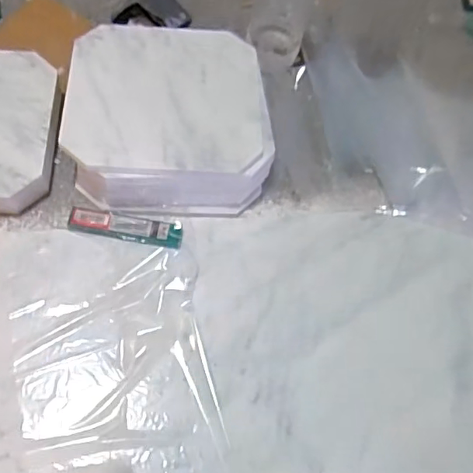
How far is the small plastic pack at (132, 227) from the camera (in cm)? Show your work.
Endpoints: (68, 219), (182, 236)
Physical span ~ 11.6 cm
Span in pixels = sqrt((182 - 68)**2 + (236 - 219)**2) = 115 px
Focal length ~ 520 px
Distance from the camera = focal length * physical span / span in pixels = 520 * 11.6 / 115 = 52.5 cm
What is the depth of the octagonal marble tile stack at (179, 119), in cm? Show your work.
Endpoints: (59, 130), (272, 130)
Physical span ~ 23.2 cm
Span in pixels = 272 - 59 = 213 px
Distance from the camera = focal length * physical span / span in pixels = 520 * 23.2 / 213 = 56.6 cm
